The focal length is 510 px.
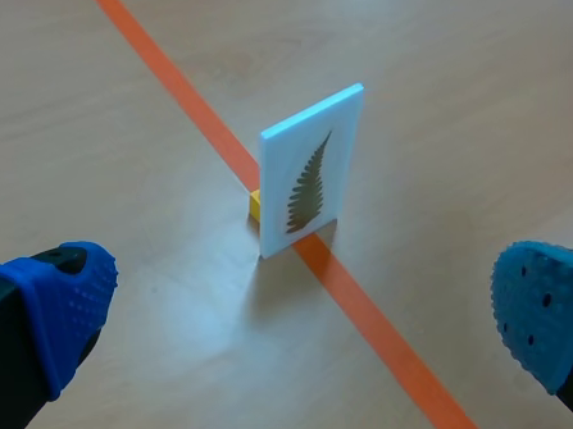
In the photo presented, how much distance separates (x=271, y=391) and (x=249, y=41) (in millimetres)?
300

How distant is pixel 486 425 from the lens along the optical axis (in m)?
0.271

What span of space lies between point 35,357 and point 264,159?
0.182 metres

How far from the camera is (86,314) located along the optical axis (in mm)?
96

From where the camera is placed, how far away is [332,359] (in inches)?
11.13

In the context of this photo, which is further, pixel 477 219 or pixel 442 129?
pixel 442 129

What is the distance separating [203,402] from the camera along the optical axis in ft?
0.854

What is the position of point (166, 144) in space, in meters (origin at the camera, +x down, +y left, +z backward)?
(-0.051, 0.087, -0.362)

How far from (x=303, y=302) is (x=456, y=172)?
0.162 meters

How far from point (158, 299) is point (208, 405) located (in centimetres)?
6.9

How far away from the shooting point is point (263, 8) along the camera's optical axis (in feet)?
1.544

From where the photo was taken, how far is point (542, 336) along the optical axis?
3.71 inches

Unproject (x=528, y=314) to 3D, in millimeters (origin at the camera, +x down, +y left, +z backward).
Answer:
(19, -46, -97)

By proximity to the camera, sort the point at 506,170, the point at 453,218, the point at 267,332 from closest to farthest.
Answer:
the point at 267,332 → the point at 453,218 → the point at 506,170

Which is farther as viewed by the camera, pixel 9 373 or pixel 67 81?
pixel 67 81

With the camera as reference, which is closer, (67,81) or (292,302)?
(292,302)

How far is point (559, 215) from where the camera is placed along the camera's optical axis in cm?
36.5

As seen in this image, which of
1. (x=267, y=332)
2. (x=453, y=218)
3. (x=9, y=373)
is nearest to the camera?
(x=9, y=373)

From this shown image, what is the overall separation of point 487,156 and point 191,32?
0.869ft

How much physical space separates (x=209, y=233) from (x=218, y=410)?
4.39 inches

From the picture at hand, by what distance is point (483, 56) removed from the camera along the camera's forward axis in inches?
18.26

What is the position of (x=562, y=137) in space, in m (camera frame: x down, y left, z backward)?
(-0.061, -0.220, -0.413)

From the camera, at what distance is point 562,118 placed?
1.400 feet
